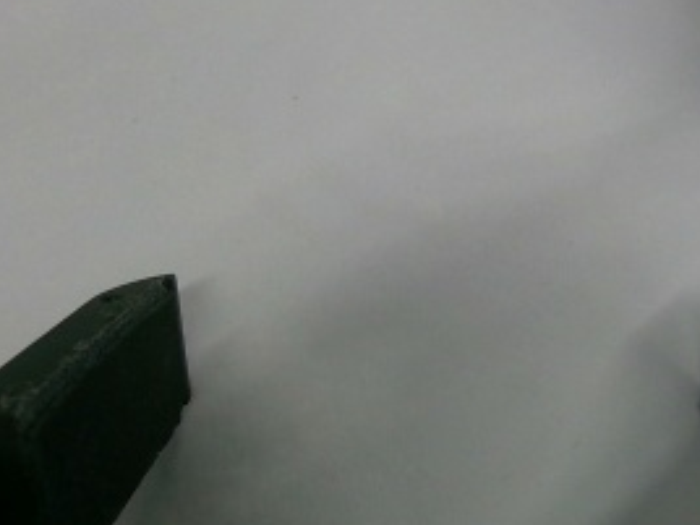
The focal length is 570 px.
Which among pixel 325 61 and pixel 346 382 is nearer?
pixel 346 382

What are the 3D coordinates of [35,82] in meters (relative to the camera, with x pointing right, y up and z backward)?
(-0.077, 0.044, -0.145)

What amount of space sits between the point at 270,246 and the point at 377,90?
47 millimetres

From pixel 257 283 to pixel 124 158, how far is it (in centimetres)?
4.6

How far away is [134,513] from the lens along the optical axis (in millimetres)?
98

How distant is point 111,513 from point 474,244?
78mm

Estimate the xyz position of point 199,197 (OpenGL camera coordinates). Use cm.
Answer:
(-3.2, 1.4, -12.6)

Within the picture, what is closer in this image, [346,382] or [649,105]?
[346,382]

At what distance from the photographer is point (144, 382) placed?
0.08m

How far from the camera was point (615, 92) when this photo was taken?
0.13 meters

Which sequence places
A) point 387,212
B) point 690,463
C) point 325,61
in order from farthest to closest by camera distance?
point 325,61 → point 387,212 → point 690,463

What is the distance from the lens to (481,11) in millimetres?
145

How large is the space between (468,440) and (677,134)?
0.08 metres

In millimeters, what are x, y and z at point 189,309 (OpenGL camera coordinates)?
(-31, -9, -115)

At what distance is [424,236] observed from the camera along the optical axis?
0.384ft

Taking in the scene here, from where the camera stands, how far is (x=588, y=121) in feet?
0.41

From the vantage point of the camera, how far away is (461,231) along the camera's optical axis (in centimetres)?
11.7

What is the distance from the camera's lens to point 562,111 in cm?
12.8

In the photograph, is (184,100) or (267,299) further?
(184,100)

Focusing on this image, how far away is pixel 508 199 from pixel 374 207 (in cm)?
2.9

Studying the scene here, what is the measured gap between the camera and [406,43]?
5.57 inches

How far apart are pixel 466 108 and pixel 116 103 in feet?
0.27

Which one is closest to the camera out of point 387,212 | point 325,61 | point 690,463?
point 690,463
